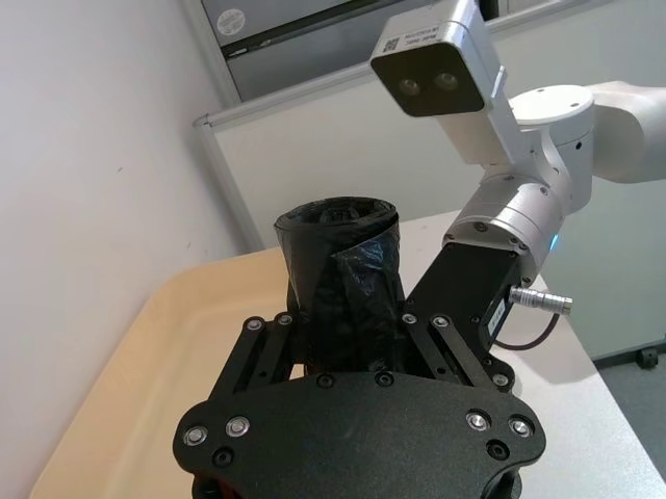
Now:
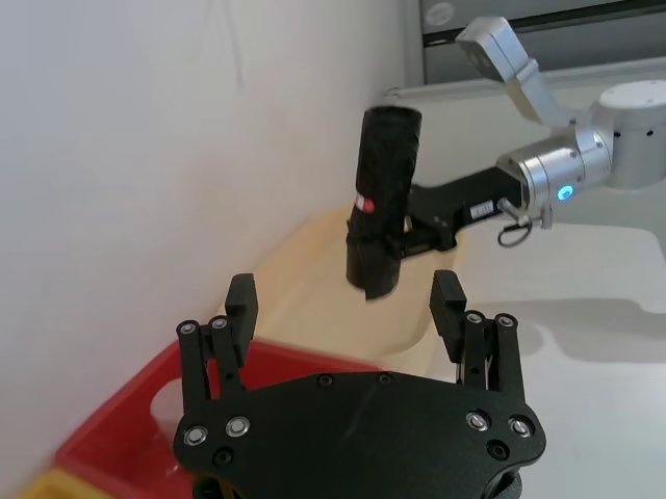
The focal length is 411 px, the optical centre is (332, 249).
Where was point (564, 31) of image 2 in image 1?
[360, 21]
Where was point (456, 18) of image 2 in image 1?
[248, 24]
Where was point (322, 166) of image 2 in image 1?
[139, 233]
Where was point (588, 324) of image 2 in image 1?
hidden
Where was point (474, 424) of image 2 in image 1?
on the gripper
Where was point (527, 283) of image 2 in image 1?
hidden
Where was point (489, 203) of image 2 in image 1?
moved
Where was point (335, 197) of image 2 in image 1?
[170, 259]
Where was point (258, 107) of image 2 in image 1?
[3, 197]
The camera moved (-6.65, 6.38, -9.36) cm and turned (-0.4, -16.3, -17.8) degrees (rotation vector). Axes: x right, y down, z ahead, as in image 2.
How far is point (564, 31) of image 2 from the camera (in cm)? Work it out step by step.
Same point in image 1: (360, 21)
Lens distortion: small
With the camera's turn undone = (360, 21) rotated by (0.4, 16.3, 17.8) degrees = (560, 37)
Shift in y = 37 - 31 = 6 px, too small to triangulate
Estimated depth ~ 96.6 cm
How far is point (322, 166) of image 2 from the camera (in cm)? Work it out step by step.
Same point in image 1: (139, 233)
Lens distortion: small
With the camera's turn undone = (139, 233) rotated by (0.4, 16.3, 17.8) degrees = (279, 195)
Shift in x = 279 - 322 = -43 px
Pixels from centre = 279 - 332 = -53 px
Depth = (focal length * move right - pixels from centre * move ahead) / shift = (411 * (-6.65) - (-53) * (-9.36)) / (-43) = (-2733.15 - 496.08) / (-43) = -3229.23 / (-43) = 75.1 cm
